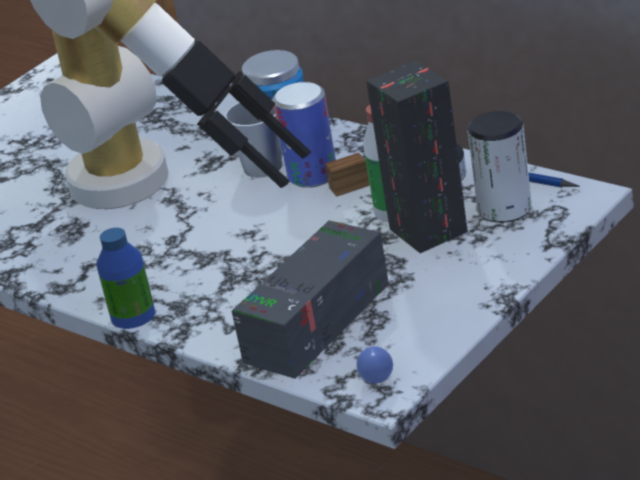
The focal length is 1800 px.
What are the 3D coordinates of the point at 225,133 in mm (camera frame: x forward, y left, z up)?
(2067, 109, 122)

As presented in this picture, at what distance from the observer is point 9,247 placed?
2296 mm

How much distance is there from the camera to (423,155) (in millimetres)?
2079

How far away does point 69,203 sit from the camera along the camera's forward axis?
236.7 centimetres

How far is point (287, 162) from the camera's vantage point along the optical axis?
2298 mm

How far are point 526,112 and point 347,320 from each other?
27.01 inches

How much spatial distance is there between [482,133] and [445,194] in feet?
0.28

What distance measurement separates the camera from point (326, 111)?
2270mm

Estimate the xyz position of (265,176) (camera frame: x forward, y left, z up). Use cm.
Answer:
(234.6, 7.1, 8.3)

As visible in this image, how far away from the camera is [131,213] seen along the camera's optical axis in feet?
7.62

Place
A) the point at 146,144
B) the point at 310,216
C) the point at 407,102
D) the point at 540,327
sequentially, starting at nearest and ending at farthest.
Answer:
the point at 407,102, the point at 310,216, the point at 146,144, the point at 540,327

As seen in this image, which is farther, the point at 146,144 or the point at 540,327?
the point at 540,327

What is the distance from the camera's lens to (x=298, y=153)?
213.3 cm

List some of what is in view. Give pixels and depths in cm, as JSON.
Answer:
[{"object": "ball", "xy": [374, 365], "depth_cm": 191.7}]

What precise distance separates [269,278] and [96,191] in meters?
0.40

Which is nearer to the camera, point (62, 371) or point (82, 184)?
point (82, 184)

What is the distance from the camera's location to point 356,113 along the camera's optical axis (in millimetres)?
2826

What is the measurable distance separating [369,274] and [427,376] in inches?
6.65
